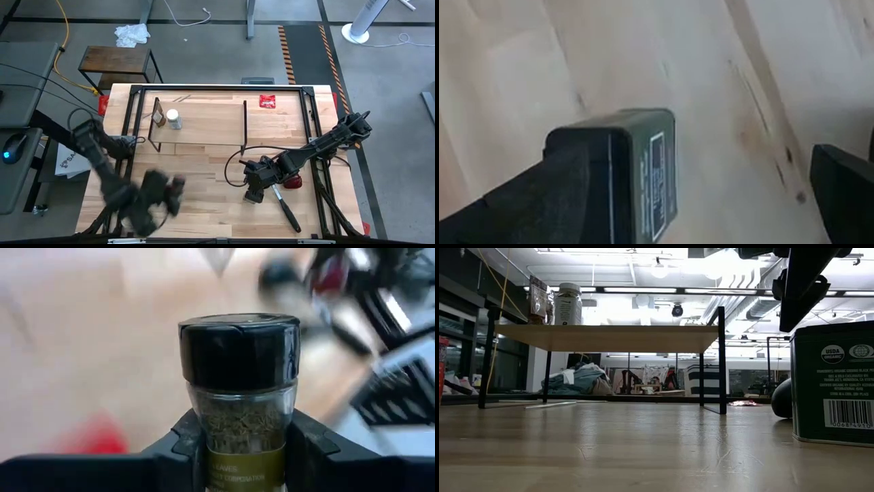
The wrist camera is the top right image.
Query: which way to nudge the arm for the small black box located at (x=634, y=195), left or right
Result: left
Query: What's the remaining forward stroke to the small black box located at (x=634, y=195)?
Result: roughly 1.3 in
